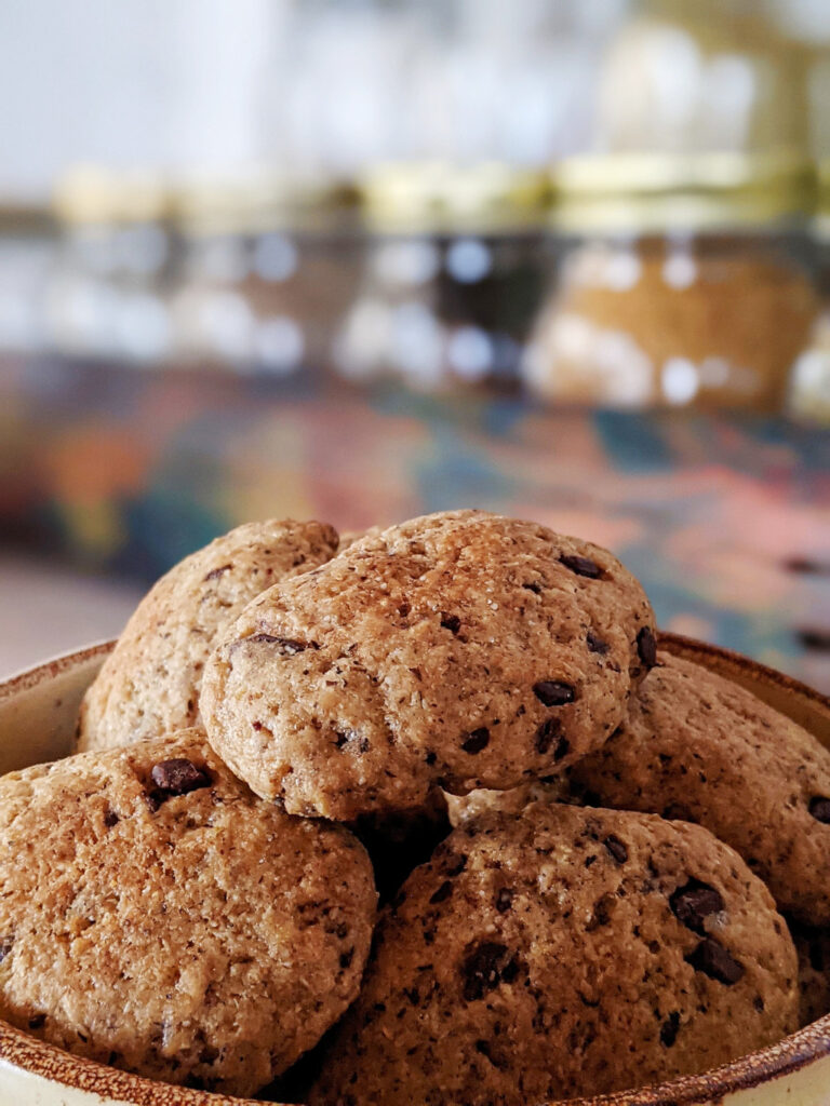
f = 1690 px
Grasp planning: width of the blurred glass jar at (678, 282) in inches? Round it.
Answer: 4 inches
Which one is deeper in the image, the cookie at (427, 666) or the blurred glass jar at (678, 282)?
Answer: the blurred glass jar
